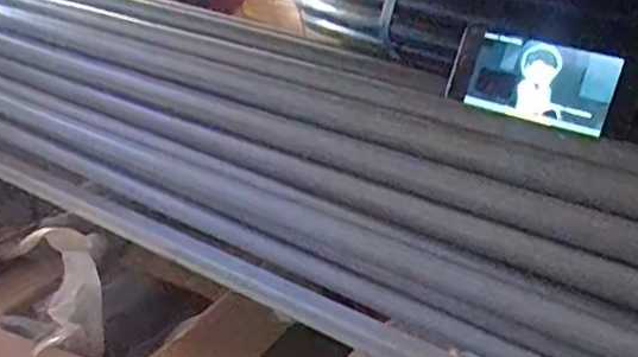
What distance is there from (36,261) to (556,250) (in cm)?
82.7

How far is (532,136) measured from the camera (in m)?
0.605

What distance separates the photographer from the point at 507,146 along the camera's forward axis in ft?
2.018

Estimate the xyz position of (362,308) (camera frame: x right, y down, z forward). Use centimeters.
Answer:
(4.4, 13.1, 67.7)

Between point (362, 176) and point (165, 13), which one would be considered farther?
point (165, 13)

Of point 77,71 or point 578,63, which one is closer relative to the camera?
point 578,63

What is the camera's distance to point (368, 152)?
68.0 centimetres

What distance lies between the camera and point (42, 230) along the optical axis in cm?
106.2

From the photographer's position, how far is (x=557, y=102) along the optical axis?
59.6 cm

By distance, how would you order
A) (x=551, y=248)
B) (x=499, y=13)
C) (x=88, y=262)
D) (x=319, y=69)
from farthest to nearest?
(x=88, y=262) > (x=319, y=69) > (x=499, y=13) > (x=551, y=248)

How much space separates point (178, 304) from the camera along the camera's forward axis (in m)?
1.154

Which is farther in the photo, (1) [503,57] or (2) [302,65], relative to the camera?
(2) [302,65]

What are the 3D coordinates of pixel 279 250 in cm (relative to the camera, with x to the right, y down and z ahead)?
(-4.2, 7.8, 73.0)

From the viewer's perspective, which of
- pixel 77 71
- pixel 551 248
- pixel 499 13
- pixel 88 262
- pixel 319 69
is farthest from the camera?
pixel 77 71

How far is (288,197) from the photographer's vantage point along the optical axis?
73.8cm

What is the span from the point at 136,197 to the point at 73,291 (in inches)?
5.92

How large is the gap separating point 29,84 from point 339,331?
71.7 centimetres

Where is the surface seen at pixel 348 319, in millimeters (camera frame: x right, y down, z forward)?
(30, 140, 668)

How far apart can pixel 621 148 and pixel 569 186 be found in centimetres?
5.3

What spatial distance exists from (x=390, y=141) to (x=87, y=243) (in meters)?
0.610

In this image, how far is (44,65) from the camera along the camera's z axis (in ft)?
3.432

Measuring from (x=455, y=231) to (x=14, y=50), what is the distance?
81.7cm

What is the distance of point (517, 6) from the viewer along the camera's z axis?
0.657m
